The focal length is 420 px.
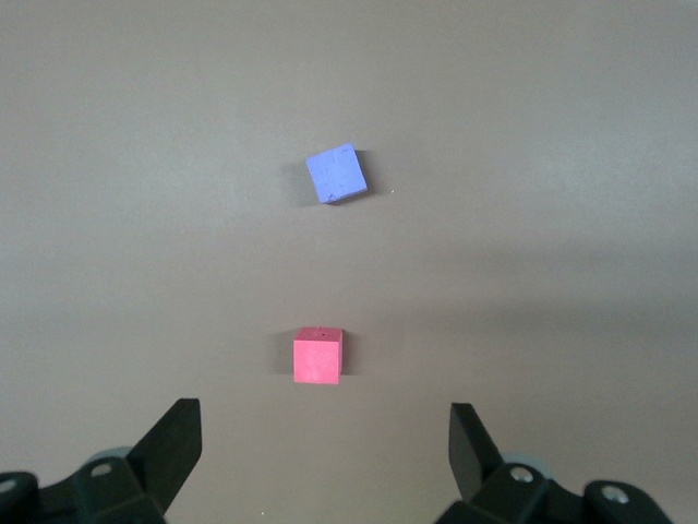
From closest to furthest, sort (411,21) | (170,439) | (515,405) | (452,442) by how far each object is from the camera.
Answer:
(170,439), (452,442), (411,21), (515,405)

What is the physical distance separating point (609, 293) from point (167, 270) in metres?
0.62

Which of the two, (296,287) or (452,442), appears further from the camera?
(296,287)

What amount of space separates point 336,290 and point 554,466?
1.362 feet

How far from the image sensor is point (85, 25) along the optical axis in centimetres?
56.7

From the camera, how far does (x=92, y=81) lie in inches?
22.67

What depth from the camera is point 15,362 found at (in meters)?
0.64

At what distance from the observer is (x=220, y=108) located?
1.881 ft

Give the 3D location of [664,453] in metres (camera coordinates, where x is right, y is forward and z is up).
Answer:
(0.454, 0.610, -0.272)

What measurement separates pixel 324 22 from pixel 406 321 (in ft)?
1.37

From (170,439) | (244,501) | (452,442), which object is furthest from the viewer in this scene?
(244,501)

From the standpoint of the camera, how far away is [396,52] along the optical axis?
554mm

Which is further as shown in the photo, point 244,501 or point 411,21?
point 244,501

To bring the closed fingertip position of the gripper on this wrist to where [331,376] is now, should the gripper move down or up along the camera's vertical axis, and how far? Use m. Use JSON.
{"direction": "down", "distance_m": 0.082}

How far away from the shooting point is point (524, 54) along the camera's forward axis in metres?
0.55

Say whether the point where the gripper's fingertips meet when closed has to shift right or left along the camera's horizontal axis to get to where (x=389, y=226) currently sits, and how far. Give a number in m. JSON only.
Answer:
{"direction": "right", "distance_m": 0.062}

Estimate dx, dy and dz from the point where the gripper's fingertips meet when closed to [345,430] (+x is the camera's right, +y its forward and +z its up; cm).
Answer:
(0.0, 46.3, -18.2)

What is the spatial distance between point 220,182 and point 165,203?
0.09 m

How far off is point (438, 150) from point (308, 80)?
19.9 cm

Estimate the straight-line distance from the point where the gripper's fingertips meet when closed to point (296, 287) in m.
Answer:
0.45

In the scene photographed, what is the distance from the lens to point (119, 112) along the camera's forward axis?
580 mm

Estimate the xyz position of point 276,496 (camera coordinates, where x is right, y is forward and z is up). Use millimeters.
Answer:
(-117, 648, -354)

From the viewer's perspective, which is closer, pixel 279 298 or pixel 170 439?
pixel 170 439

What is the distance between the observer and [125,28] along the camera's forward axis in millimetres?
565

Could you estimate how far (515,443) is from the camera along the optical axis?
618 mm

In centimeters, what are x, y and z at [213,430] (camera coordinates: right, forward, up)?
(-21.1, 63.8, -24.8)

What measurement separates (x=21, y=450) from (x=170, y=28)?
0.67 meters
